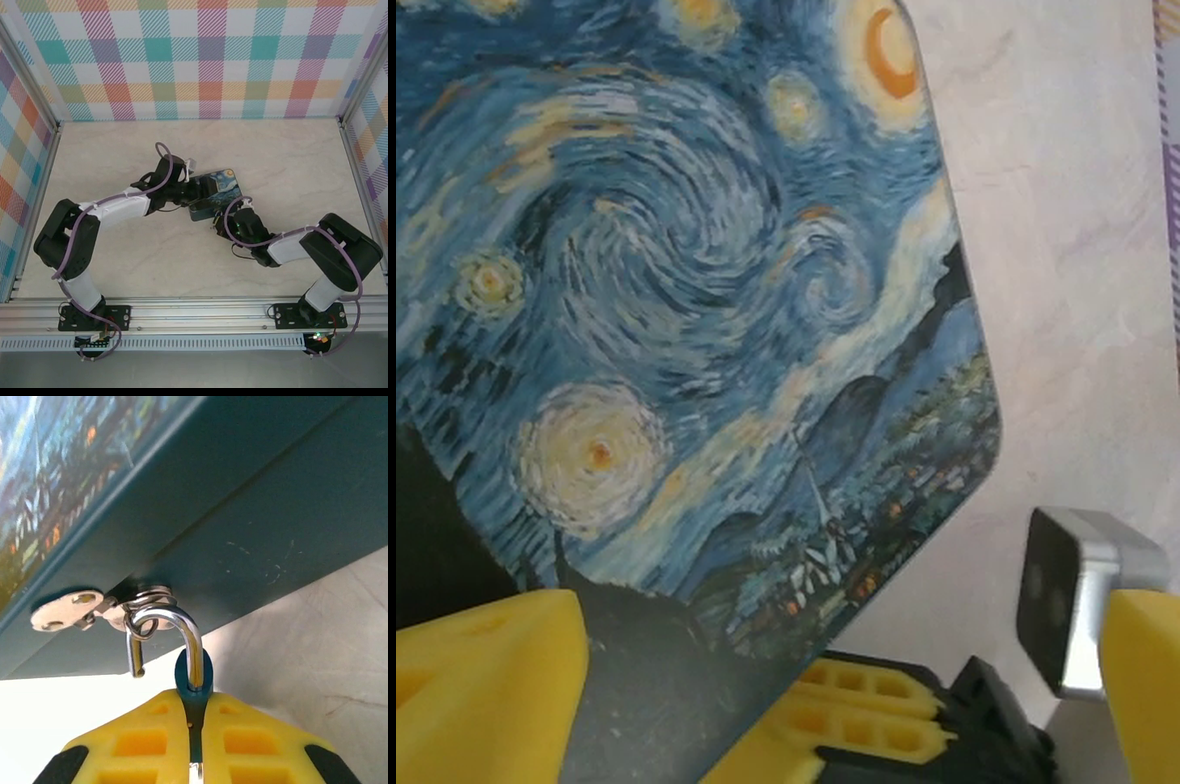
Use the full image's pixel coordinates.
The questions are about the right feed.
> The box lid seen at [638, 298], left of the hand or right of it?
Left, that's it.
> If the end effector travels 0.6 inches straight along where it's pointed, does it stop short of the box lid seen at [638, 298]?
yes
